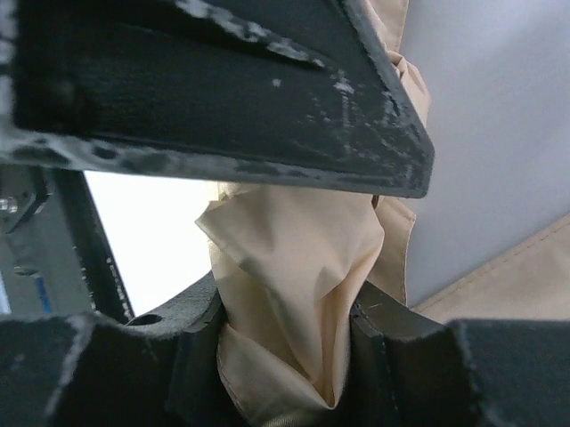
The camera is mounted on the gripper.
Tell me how far into the scene the surface at <324, 385> sits, measured from the camera. (in inches) Tell me briefly. Answer: Estimated at 3.4 in.
Which of the two, the surface at <89, 277> or the surface at <358, 276>, is further from the camera? Answer in a sentence. Answer: It's the surface at <89, 277>.
Is it the surface at <57, 205> or the surface at <394, 254> that's farther from the camera? Tell me briefly. Answer: The surface at <57, 205>, I'd say.
What distance separates the surface at <182, 181> from the camera? (in inches) Answer in a sentence. Answer: It's roughly 8.4 in from the lens.
Camera-to-surface at <386, 300> range? (in inches) Answer in a sentence. Answer: It's 3.5 in away.
what is distance between the surface at <324, 385> and the surface at <182, 181>
(in inches) Tell me briefly. Answer: 6.3 in
